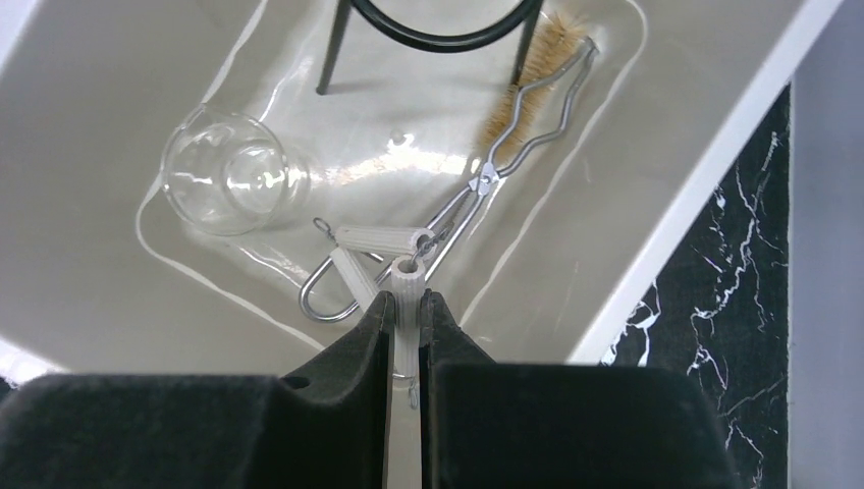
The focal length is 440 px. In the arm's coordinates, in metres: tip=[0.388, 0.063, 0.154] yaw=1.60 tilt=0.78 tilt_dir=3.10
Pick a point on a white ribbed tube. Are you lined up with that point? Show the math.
White ribbed tube: pixel (406, 280)
Going straight down, the gripper lands at: (401, 256)
Offset right in the image ≈ -0.001 m
Offset up in the image ≈ 0.009 m (measured in the arm's xy plane; from this camera angle, the point appears below the landing spot)
Image right, in the arm's axes = (cos(yaw), sin(yaw)) = (cos(1.60), sin(1.60)) = (-0.029, 1.000)
Image up, in the arm's axes = (-sin(yaw), cos(yaw)) = (-1.000, -0.029)
Move = offset right × image right + offset up × image up = -0.001 × (-0.029, 1.000) + 0.009 × (-1.000, -0.029) = (-0.009, -0.001) m
New position = tip + move = (0.388, 0.063) + (-0.009, -0.001) = (0.379, 0.062) m
Length of the move = √((-0.009)² + (-0.001)²) = 0.009 m
Lined up (within 0.02 m)? 0.009 < 0.02, so yes
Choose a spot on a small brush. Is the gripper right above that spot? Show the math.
Small brush: pixel (559, 35)
Going straight down, the gripper lands at: (401, 256)
Offset right in the image ≈ 0.098 m
Offset up in the image ≈ 0.137 m
Image right, in the arm's axes = (cos(yaw), sin(yaw)) = (cos(1.60), sin(1.60)) = (-0.029, 1.000)
Image up, in the arm's axes = (-sin(yaw), cos(yaw)) = (-1.000, -0.029)
Move = offset right × image right + offset up × image up = 0.098 × (-0.029, 1.000) + 0.137 × (-1.000, -0.029) = (-0.140, 0.094) m
New position = tip + move = (0.388, 0.063) + (-0.140, 0.094) = (0.248, 0.157) m
Length of the move = √((-0.140)² + 0.094²) = 0.169 m
Lined up (within 0.02 m)? 0.169 ≥ 0.02, so no
